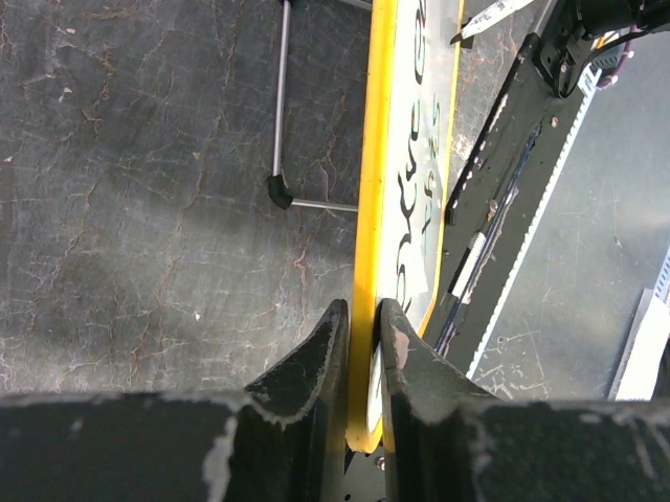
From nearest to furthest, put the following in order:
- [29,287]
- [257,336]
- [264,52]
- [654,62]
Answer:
1. [29,287]
2. [264,52]
3. [257,336]
4. [654,62]

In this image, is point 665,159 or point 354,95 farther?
point 665,159

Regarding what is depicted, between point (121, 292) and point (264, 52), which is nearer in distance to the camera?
point (121, 292)

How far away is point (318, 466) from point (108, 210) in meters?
0.254

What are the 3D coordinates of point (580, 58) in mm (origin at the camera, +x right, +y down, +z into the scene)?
(274, -215, 482)

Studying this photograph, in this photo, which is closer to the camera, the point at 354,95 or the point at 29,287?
the point at 29,287

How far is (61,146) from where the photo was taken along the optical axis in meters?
0.259

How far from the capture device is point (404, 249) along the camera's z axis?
163mm

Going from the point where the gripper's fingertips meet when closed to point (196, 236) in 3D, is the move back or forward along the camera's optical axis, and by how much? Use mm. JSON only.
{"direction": "forward", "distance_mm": 155}

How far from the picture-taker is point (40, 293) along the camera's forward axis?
26.4cm

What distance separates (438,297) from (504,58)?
9.61 inches

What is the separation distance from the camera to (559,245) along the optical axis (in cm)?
52.0

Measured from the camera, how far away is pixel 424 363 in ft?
0.299

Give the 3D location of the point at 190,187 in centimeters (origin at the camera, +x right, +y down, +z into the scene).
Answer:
(-9.2, -4.0, 29.7)

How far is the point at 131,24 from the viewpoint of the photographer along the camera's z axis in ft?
0.881

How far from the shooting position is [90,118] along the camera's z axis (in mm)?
264

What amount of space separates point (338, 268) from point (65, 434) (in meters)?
0.330

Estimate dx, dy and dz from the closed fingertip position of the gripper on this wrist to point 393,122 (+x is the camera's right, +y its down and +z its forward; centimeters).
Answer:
(0.7, -5.4, -2.5)

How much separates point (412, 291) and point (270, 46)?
8.28 inches

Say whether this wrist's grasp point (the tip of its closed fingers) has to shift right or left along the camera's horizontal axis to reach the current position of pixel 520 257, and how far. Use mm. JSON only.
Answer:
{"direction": "right", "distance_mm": 195}

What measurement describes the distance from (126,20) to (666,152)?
0.717 m

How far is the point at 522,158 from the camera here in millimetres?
463

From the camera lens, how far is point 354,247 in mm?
369

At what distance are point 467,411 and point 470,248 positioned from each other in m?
0.426

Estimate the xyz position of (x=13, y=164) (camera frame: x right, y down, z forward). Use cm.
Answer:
(-16.9, -4.5, 25.0)

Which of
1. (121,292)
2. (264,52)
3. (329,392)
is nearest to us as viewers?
(329,392)

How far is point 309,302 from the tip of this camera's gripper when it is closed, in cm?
20.9
